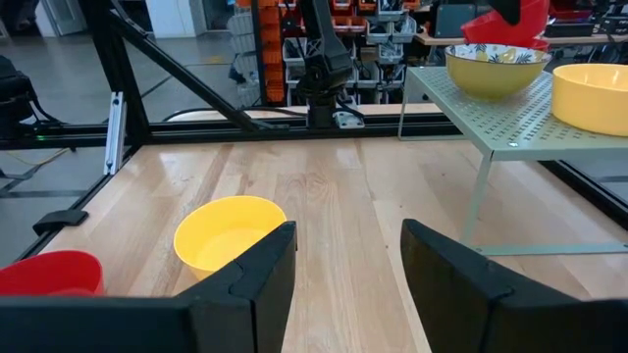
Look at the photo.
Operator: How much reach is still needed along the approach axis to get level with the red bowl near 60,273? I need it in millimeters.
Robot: 170 millimeters forward.
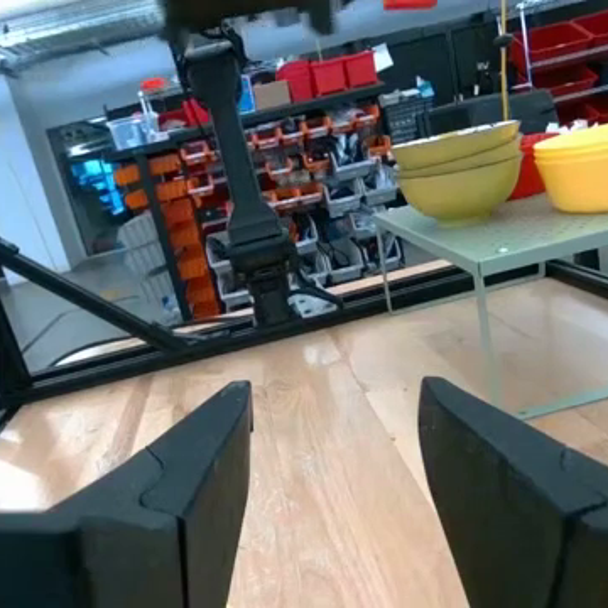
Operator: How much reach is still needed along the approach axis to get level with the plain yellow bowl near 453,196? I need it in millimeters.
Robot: 394 millimeters forward.
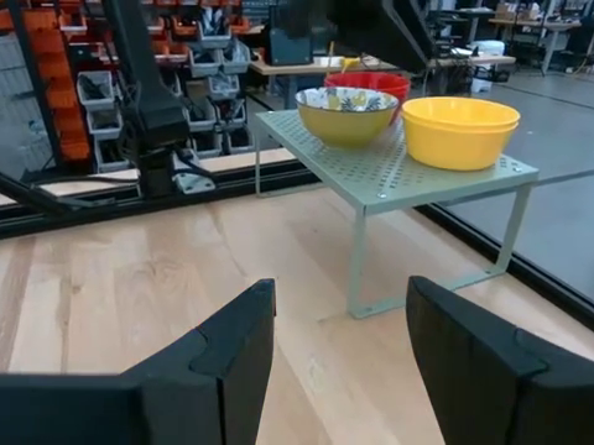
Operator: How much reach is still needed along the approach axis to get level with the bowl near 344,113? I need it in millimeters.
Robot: 325 millimeters forward.
